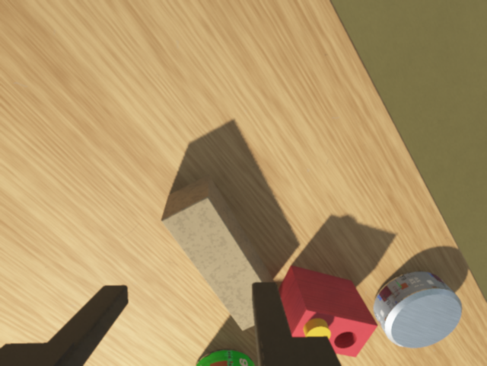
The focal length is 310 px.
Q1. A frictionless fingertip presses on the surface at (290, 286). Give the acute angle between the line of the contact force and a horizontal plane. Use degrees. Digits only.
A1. 0

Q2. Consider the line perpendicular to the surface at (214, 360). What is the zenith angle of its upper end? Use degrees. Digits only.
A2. 90

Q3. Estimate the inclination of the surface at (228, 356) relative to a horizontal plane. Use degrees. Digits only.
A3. 90

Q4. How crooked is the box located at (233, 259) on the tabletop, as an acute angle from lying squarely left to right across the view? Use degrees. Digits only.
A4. 63

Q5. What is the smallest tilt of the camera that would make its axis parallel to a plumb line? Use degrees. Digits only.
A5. 24

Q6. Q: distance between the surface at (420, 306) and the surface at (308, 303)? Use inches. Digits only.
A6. 5

